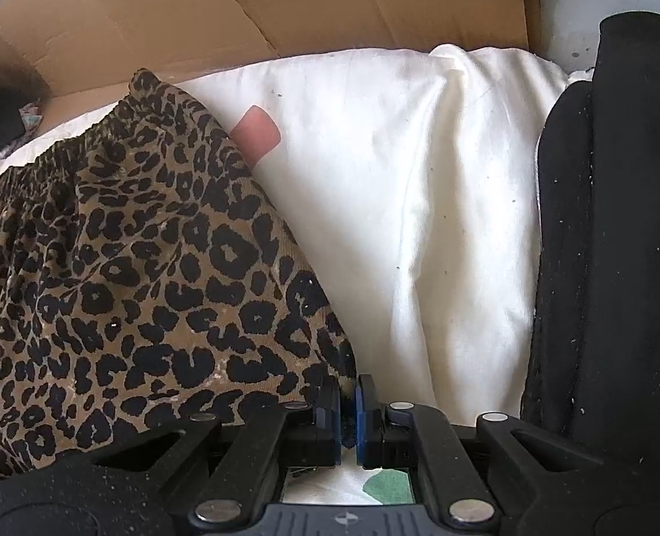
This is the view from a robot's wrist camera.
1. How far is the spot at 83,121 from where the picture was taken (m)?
~0.436 metres
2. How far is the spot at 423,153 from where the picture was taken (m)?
~0.216 metres
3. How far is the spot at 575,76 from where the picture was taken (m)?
~0.231 metres
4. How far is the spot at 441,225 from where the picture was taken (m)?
~0.199 metres
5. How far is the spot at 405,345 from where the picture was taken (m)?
~0.176 metres
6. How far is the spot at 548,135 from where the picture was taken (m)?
~0.190 metres
